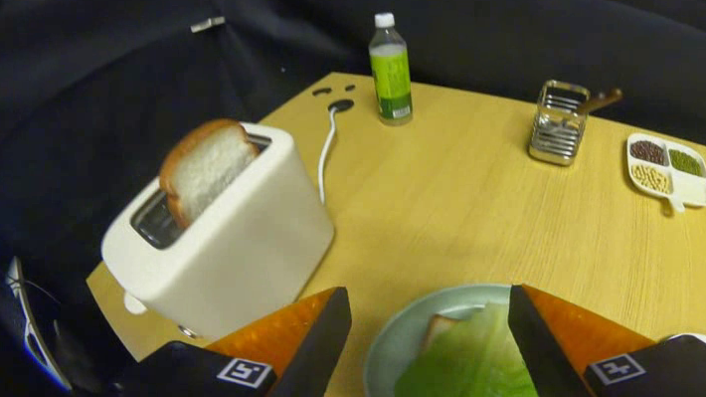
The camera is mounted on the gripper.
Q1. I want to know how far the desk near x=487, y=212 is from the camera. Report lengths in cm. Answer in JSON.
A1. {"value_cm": 37.6}

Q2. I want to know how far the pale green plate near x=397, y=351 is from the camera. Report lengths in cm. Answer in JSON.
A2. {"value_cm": 26.6}

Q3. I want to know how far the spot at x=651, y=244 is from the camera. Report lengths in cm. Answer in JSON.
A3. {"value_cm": 26.9}

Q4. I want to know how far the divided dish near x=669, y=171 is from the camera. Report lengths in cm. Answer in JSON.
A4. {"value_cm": 31.0}

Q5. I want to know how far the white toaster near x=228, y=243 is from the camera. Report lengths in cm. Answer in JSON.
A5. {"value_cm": 23.5}

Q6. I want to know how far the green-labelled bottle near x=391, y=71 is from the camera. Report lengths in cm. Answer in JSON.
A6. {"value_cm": 48.0}

